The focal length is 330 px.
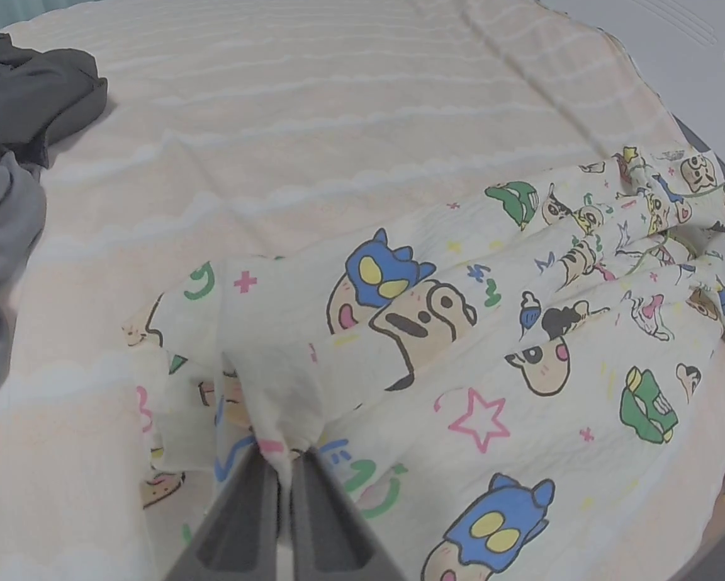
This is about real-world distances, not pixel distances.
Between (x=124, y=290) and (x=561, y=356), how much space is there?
0.212m

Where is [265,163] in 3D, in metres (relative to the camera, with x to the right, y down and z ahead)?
(-0.061, -0.084, 0.199)

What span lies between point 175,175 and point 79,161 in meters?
0.086

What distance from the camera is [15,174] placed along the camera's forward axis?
0.112 meters

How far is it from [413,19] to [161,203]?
68.9 cm

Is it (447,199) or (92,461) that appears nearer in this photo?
(92,461)

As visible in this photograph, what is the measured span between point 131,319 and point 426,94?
340mm

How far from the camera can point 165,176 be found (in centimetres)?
17.4

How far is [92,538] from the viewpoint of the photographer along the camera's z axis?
0.244 feet

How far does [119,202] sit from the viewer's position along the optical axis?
0.155 m

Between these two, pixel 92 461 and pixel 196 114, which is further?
pixel 196 114

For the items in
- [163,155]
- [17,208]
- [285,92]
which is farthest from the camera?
[285,92]

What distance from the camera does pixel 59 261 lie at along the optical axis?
0.125m

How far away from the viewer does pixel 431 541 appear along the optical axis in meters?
0.094

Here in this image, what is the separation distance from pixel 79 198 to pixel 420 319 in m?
0.208

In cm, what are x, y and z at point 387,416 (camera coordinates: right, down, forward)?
(0.9, 4.1, 10.5)

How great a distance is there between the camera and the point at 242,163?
0.639ft

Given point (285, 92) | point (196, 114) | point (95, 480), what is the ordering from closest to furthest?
point (95, 480) → point (196, 114) → point (285, 92)

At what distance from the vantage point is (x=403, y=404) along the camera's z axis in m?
0.109

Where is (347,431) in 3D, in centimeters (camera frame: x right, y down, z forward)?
(-0.4, 4.4, 9.8)

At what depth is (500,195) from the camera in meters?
0.196

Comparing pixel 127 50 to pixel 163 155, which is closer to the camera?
pixel 163 155

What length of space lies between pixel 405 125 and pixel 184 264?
215 millimetres
